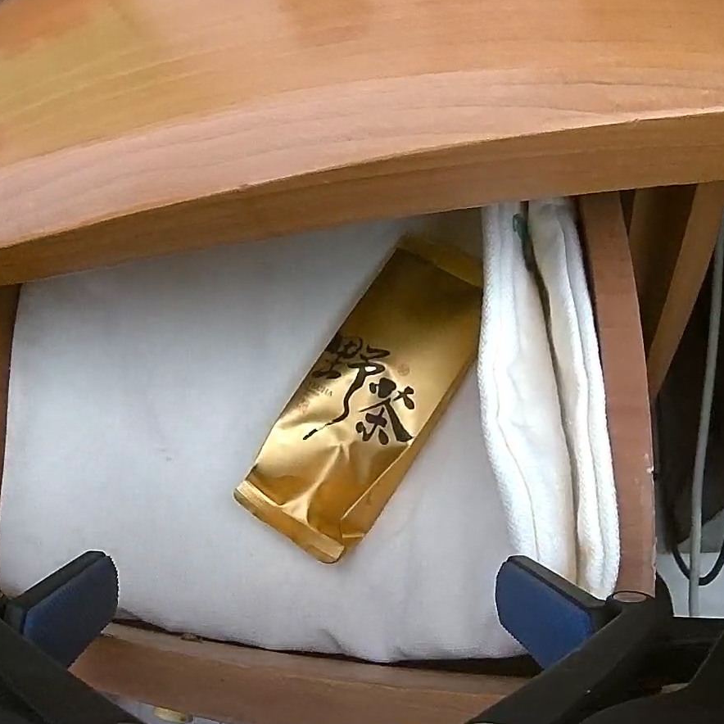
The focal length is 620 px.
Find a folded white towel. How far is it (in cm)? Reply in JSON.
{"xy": [540, 397], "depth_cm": 17.7}
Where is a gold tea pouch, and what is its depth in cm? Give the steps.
Location: (369, 404)
Endpoints: (283, 537), (465, 252)
Size in the image = √((465 − 283)² + (537 − 252)²) = 338 px
Actual size ≈ 13.9 cm
Depth = focal length × actual size / size in the image = 620 × 13.9 / 338 = 25.5 cm
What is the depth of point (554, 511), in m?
0.162
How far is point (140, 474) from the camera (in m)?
0.271
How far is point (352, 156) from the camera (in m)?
0.128
